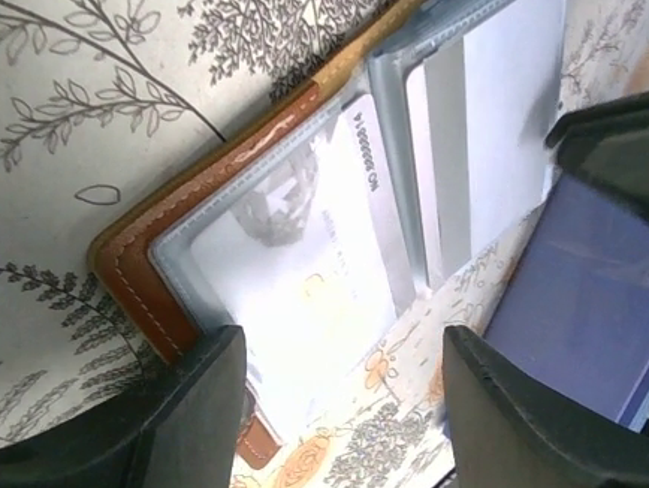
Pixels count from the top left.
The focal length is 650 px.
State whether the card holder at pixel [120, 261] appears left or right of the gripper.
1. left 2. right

1

